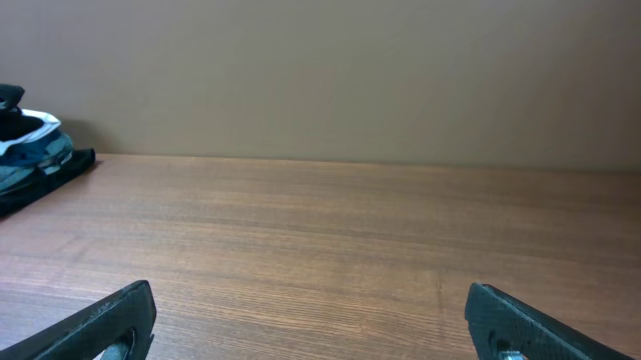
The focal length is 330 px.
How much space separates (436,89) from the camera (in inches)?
21.70

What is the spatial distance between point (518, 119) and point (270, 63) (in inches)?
17.33

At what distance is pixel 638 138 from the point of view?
0.54 metres

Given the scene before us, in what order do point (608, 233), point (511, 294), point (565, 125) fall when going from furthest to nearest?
point (565, 125), point (608, 233), point (511, 294)

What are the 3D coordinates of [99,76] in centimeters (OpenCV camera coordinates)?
(-43.7, -20.6, 64.6)

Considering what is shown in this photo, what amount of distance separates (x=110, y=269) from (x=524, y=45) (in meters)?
0.66

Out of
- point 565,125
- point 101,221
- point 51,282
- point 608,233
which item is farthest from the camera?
point 565,125

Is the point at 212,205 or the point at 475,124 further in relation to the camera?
the point at 475,124

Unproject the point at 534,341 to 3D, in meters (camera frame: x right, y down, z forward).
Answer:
(0.046, 0.034, 0.068)

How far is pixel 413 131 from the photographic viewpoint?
594 mm

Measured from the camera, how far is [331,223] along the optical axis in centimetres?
46.0

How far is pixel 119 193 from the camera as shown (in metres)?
0.56

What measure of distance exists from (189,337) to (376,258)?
0.22m

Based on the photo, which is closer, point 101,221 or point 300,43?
point 101,221

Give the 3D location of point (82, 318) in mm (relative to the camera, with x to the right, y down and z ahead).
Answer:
(-50, 30, 68)

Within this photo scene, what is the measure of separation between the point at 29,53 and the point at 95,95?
14.3 centimetres

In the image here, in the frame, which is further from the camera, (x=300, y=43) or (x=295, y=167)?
(x=295, y=167)

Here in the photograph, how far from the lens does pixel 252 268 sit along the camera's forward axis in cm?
38.4

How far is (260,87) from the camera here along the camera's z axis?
602 mm

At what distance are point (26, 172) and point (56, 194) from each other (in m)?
0.07

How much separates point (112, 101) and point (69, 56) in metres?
0.11

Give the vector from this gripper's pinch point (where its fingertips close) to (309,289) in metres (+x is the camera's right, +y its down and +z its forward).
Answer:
(-0.008, 0.085, 0.257)

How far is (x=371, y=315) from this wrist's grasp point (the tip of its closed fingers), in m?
0.25

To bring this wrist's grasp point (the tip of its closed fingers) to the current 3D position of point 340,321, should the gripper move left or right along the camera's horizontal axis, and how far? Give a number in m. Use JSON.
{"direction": "right", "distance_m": 0.022}

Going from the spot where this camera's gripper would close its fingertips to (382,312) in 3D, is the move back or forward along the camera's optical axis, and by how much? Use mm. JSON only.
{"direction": "forward", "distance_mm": 227}

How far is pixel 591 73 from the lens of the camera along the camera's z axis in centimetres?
50.2

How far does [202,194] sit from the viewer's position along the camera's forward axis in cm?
54.7
